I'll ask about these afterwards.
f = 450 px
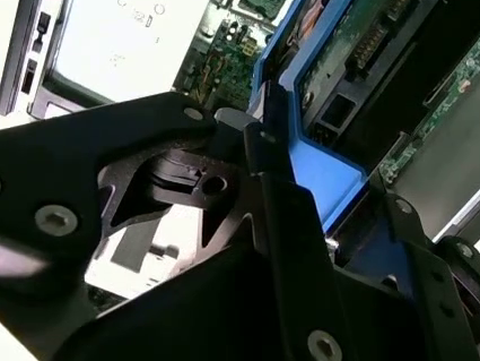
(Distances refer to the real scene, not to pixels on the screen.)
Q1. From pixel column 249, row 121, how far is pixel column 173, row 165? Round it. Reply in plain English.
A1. The distance from pixel column 249, row 121 to pixel column 173, row 165 is 0.03 metres.

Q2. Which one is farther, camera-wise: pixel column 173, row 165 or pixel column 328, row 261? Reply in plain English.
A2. Depth comparison of pixel column 173, row 165 and pixel column 328, row 261: the farther is pixel column 173, row 165.

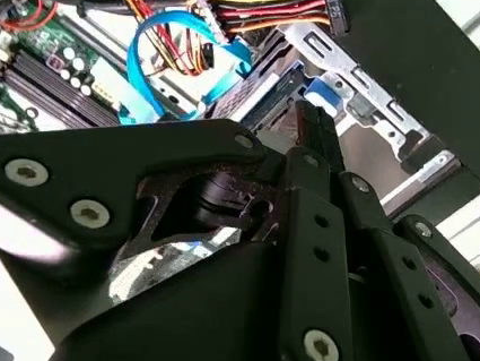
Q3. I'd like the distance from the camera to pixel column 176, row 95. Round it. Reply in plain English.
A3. As far as I can tell, pixel column 176, row 95 is 0.37 metres from the camera.

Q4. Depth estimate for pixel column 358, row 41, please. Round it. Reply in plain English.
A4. From where the picture was taken, pixel column 358, row 41 is about 0.17 metres away.

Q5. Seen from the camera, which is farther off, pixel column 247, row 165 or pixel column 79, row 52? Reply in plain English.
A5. Out of pixel column 247, row 165 and pixel column 79, row 52, the one further from the camera is pixel column 79, row 52.

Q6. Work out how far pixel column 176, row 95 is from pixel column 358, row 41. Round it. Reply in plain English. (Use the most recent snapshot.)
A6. The Euclidean distance from pixel column 176, row 95 to pixel column 358, row 41 measures 0.22 metres.

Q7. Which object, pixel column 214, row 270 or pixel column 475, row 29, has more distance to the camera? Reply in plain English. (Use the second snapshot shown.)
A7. Measured from the camera, the farther of pixel column 214, row 270 and pixel column 475, row 29 is pixel column 475, row 29.

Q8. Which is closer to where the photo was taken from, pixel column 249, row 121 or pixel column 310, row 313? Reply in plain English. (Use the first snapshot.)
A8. Comparing pixel column 249, row 121 and pixel column 310, row 313, the smaller distance from the camera belongs to pixel column 310, row 313.

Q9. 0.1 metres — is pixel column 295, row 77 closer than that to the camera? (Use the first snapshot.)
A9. No.

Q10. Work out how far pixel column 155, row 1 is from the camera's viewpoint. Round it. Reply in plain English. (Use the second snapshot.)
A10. The depth of pixel column 155, row 1 is 0.27 metres.

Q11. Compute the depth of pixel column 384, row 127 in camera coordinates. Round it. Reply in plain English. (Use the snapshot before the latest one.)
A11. Relative to the camera, pixel column 384, row 127 sits at a depth of 0.13 metres.

